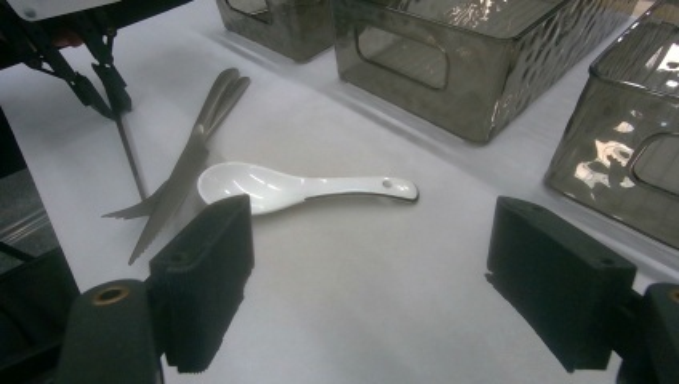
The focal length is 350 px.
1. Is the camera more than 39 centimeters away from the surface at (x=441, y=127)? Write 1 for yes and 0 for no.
0
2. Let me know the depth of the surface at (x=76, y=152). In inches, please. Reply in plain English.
Looking through the camera, the surface at (x=76, y=152) is about 11.4 inches away.
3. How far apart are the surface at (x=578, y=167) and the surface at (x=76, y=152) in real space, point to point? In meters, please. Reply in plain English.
The straight-line distance between the surface at (x=578, y=167) and the surface at (x=76, y=152) is 0.367 meters.
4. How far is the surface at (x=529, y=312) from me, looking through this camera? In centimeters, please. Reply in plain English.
The surface at (x=529, y=312) is at a depth of 8.5 centimeters.
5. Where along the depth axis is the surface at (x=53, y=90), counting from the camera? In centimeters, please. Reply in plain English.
Looking through the camera, the surface at (x=53, y=90) is about 36.2 centimeters away.
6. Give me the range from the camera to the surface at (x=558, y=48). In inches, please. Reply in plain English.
The range from the camera to the surface at (x=558, y=48) is 9.4 inches.
